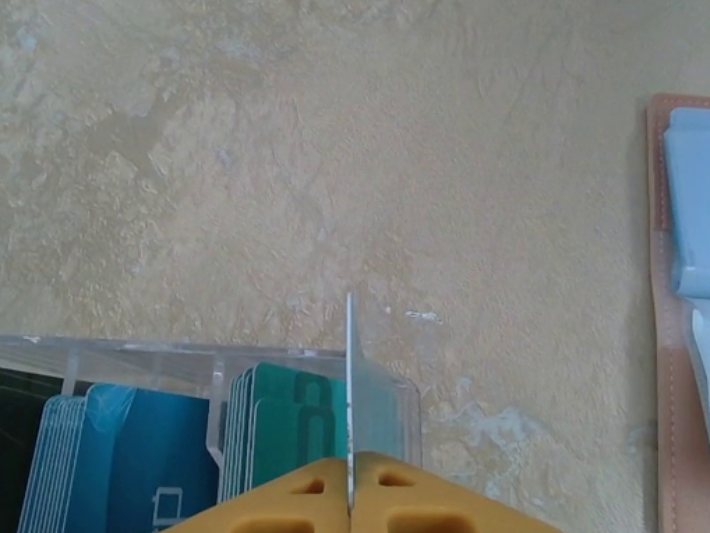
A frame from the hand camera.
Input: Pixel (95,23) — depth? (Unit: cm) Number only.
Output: 24.5
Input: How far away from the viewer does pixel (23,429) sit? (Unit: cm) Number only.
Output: 11.9
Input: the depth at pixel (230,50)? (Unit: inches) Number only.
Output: 9.2
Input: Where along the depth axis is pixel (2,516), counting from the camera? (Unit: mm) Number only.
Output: 112
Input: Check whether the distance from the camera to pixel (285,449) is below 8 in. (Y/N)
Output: Y
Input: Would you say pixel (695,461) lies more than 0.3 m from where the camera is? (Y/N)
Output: N
